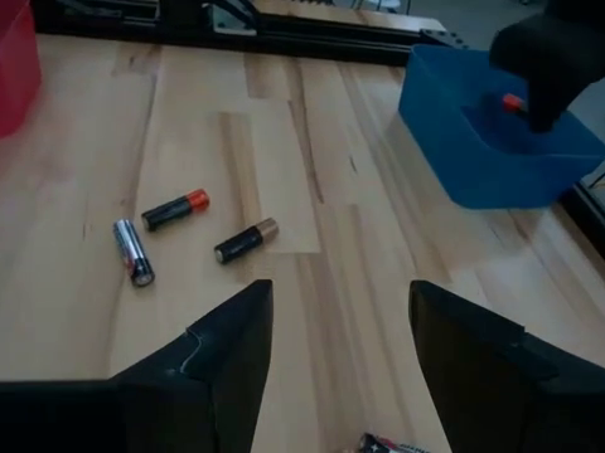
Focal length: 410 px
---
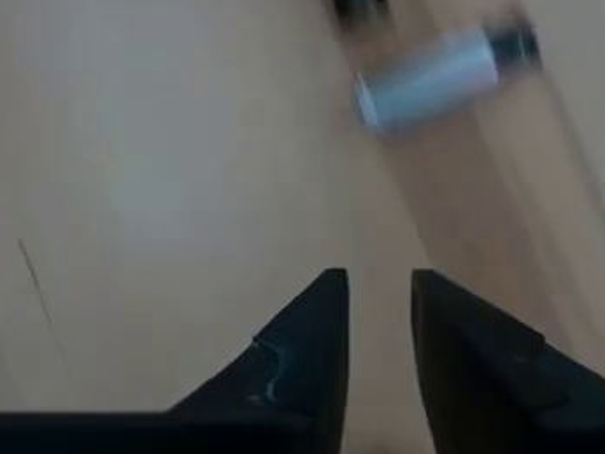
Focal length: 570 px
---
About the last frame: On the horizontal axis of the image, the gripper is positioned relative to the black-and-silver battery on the left.
